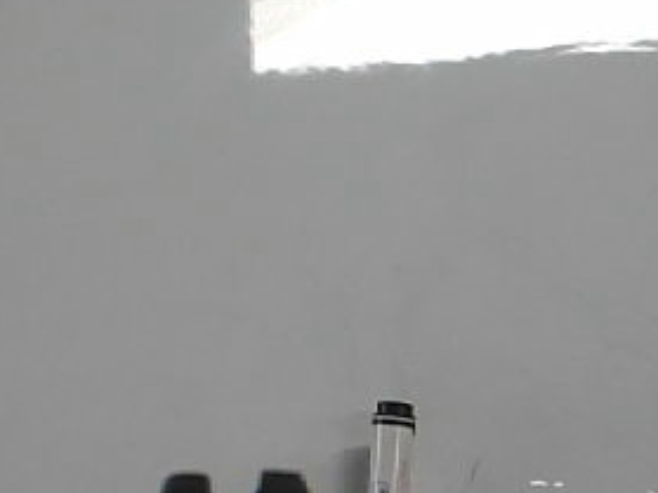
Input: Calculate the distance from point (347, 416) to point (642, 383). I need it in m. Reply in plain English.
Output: Point (347, 416) and point (642, 383) are 0.115 m apart.
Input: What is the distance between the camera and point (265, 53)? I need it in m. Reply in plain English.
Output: By my estimate, point (265, 53) is 0.482 m from the camera.
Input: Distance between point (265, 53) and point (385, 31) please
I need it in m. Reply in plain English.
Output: Measured in 3D, the distance from point (265, 53) to point (385, 31) is 0.052 m.
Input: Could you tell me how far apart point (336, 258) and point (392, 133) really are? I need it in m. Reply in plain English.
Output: In the real scene, point (336, 258) and point (392, 133) are separated by 0.059 m, point to point.
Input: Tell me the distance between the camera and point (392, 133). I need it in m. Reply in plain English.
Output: The picture puts point (392, 133) at a depth of 0.478 m.
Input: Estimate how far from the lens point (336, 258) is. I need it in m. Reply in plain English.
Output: From where the picture was taken, point (336, 258) is about 0.459 m away.
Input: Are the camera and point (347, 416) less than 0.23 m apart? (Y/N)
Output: N
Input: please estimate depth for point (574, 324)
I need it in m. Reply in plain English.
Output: The camera is separated from point (574, 324) by 0.464 m.
